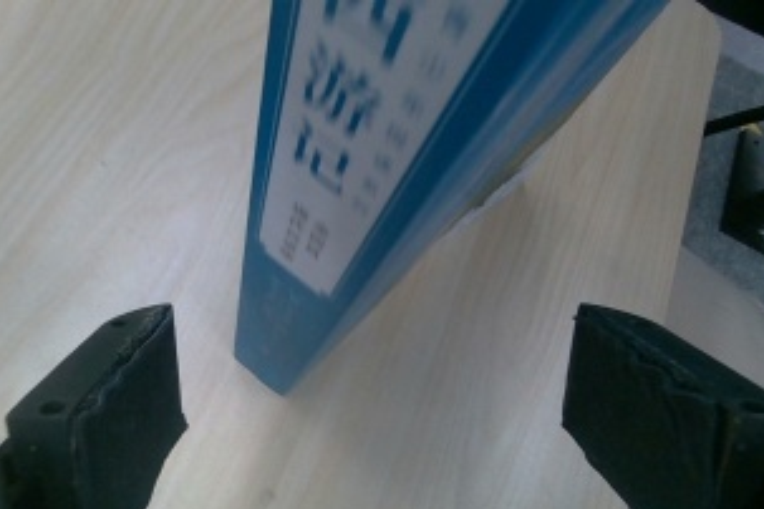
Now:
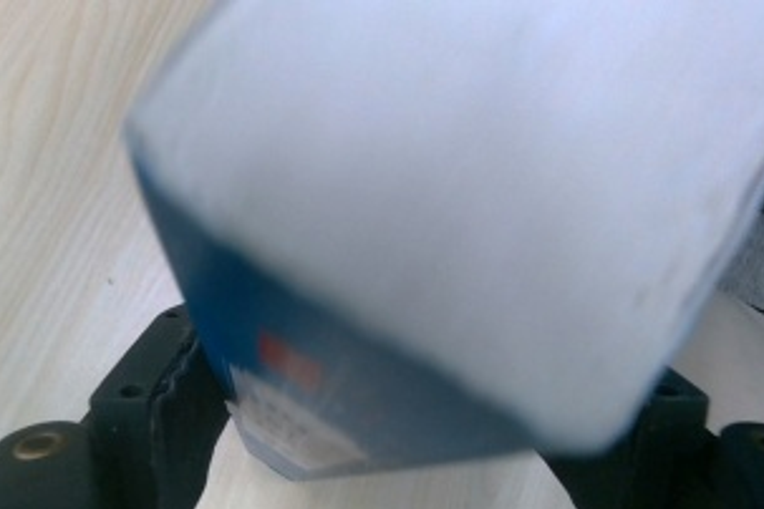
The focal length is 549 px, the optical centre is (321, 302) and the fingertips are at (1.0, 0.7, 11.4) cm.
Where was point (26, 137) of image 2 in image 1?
[28, 2]
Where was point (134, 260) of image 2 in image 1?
[133, 145]
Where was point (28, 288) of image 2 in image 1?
[12, 157]
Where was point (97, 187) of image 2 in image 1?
[101, 65]
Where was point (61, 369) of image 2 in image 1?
[38, 246]
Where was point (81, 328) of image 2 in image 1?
[66, 207]
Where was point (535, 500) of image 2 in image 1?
[539, 448]
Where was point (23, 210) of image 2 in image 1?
[16, 76]
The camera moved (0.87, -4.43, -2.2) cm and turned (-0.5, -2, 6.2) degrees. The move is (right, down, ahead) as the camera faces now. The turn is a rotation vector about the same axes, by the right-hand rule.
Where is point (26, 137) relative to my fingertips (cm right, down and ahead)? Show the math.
Match in image 1: (28, 2)
Lens distortion: small
With the camera's turn undone = (28, 2) rotated by (0.5, 2, -6.2) degrees = (21, 33)
Parallax in y = 33 - 137 = -104 px
Pixels from centre = 33 - 302 = -269 px
Depth = (focal length * move down - pixels from centre * move ahead) / parallax = (549 * (-4.43) - (-269) * (-2.2)) / (-104) = (-2432.07 - 591.8) / (-104) = -3023.87 / (-104) = 29.1 cm
Right of the camera = (x - centre x) * depth / focal length = (26 - 321) * 29.1 / 549 = -15.6 cm
Down from the camera = (y - centre y) * depth / focal length = (137 - 302) * 29.1 / 549 = -8.7 cm
From the fingertips = (right, down, depth) - fingertips = (-15.6, -8.7, 29.1) - (1.0, 0.7, 11.4) = (-16.6, -9.4, 17.7) cm
If I closed now, would that point be between the fingertips? no
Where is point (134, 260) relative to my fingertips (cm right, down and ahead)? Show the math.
Match in image 1: (133, 145)
Lens distortion: small
With the camera's turn undone = (133, 145) rotated by (0.5, 2, -6.2) degrees = (138, 162)
Parallax in y = 162 - 260 = -98 px
Pixels from centre = 162 - 302 = -140 px
Depth = (focal length * move down - pixels from centre * move ahead) / parallax = (549 * (-4.43) - (-140) * (-2.2)) / (-98) = (-2432.07 - 308) / (-98) = -2740.07 / (-98) = 28.0 cm
Right of the camera = (x - centre x) * depth / focal length = (134 - 321) * 28.0 / 549 = -9.5 cm
Down from the camera = (y - centre y) * depth / focal length = (260 - 302) * 28.0 / 549 = -2.1 cm
From the fingertips = (right, down, depth) - fingertips = (-9.5, -2.1, 28.0) - (1.0, 0.7, 11.4) = (-10.5, -2.8, 16.6) cm
If I closed now, would that point be between the fingertips? no
